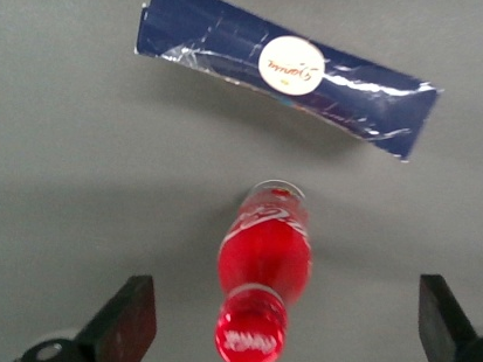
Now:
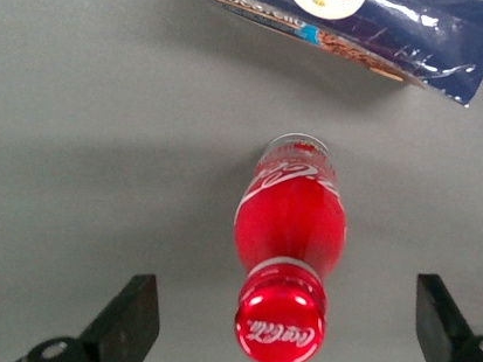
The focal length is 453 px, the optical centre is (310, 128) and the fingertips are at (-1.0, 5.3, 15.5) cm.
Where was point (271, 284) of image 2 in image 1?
[244, 305]
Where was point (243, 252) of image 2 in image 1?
[224, 280]
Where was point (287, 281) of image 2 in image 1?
[256, 302]
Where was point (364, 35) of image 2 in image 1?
[321, 107]
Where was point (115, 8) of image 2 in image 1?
[119, 73]
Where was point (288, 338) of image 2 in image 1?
[256, 347]
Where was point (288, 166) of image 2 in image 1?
[263, 210]
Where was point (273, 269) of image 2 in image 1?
[245, 293]
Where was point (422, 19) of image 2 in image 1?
[366, 94]
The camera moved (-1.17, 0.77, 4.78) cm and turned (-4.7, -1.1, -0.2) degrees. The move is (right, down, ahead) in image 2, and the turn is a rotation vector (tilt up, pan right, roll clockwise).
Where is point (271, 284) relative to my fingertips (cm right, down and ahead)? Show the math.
Same point in image 1: (244, 305)
Lens distortion: small
Without the rotation = (244, 305) rotated by (4.7, 1.1, 0.2) degrees = (254, 263)
Shift in y = 263 - 284 = -21 px
Pixels from centre = 263 - 128 = 135 px
Depth = (focal length × move down - pixels from centre × move ahead) / shift = (453 × 0.77 - 135 × 4.78) / (-21) = (348.81 - 645.3) / (-21) = -296.49 / (-21) = 14.1 cm
Right of the camera = (x - centre x) × depth / focal length = (271 - 310) × 14.1 / 453 = -1.2 cm
Down from the camera = (y - centre y) × depth / focal length = (284 - 128) × 14.1 / 453 = 4.9 cm
Offset = (right, down, depth) - fingertips = (-1.2, 4.9, 14.1) - (-1.0, 5.3, 15.5) = (-0.2, -0.4, -1.4) cm
Between the fingers? yes
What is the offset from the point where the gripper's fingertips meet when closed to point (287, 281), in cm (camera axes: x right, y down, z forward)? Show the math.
Same point in image 1: (256, 302)
Lens distortion: small
Without the rotation = (256, 302) rotated by (4.7, 1.1, 0.2) degrees = (266, 260)
Shift in x = 266 - 287 = -21 px
Pixels from centre = 266 - 310 = -44 px
Depth = (focal length × move right - pixels from centre × move ahead) / shift = (453 × (-1.17) - (-44) × 4.78) / (-21) = (-530.01 - (-210.32)) / (-21) = -319.69 / (-21) = 15.2 cm
Right of the camera = (x - centre x) × depth / focal length = (287 - 310) × 15.2 / 453 = -0.8 cm
Down from the camera = (y - centre y) × depth / focal length = (281 - 128) × 15.2 / 453 = 5.1 cm
Offset = (right, down, depth) - fingertips = (-0.8, 5.1, 15.2) - (-1.0, 5.3, 15.5) = (0.2, -0.2, -0.3) cm
Between the fingers? yes
